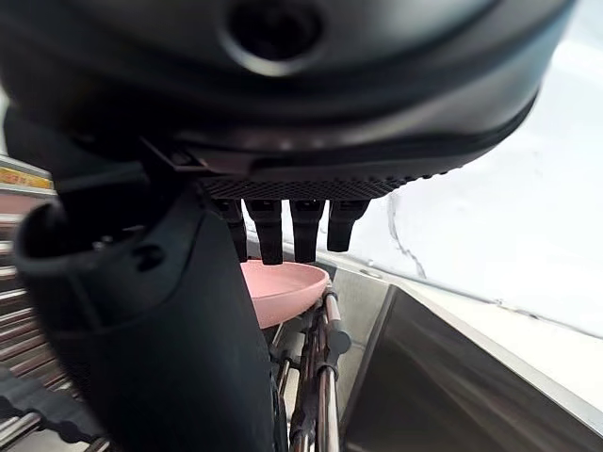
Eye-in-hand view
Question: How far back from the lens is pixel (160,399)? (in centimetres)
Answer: 5.0 centimetres

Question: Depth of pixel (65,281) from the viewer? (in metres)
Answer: 0.042 metres

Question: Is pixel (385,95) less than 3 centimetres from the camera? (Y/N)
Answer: N

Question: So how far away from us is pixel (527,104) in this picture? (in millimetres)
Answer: 58 millimetres

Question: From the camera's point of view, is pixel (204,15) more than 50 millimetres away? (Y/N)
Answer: N

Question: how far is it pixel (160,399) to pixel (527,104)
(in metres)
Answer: 0.091 metres

